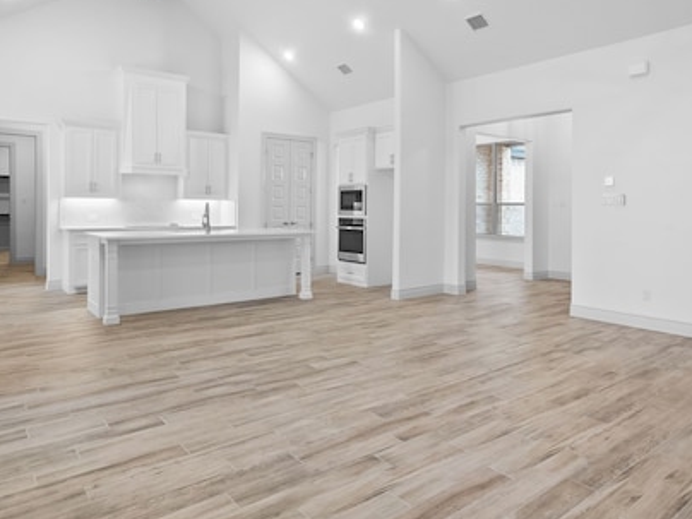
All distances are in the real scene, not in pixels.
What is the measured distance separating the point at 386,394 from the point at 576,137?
12.3ft

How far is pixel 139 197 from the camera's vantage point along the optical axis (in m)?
8.29

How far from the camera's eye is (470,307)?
6.15m

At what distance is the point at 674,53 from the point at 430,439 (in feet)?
14.1

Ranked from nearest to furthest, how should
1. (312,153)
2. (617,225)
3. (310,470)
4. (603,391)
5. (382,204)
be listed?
1. (310,470)
2. (603,391)
3. (617,225)
4. (382,204)
5. (312,153)

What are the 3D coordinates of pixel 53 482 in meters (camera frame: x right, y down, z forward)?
(-1.18, 0.91, 2.42)

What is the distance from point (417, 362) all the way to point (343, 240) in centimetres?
450

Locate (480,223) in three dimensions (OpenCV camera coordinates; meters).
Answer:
(2.85, -0.76, 10.94)

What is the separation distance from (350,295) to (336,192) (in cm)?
200

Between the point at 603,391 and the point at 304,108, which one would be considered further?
the point at 304,108

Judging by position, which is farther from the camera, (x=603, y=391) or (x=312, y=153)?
(x=312, y=153)

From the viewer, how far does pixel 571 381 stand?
3.47 m

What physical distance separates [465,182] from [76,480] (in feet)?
19.0

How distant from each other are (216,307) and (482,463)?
4.47m

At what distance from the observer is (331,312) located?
5.99 meters

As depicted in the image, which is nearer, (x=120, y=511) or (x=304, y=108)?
(x=120, y=511)

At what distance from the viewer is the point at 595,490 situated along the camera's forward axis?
83.2 inches

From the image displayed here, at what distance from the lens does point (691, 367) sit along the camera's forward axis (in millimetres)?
3701

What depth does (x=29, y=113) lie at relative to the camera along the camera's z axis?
298 inches

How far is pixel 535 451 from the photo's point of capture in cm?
248

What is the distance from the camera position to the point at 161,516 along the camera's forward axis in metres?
2.10

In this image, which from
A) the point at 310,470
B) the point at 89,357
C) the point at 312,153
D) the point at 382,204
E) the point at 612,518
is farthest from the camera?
the point at 312,153

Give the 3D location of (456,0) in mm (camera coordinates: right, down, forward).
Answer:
(1223, -2853, 5646)
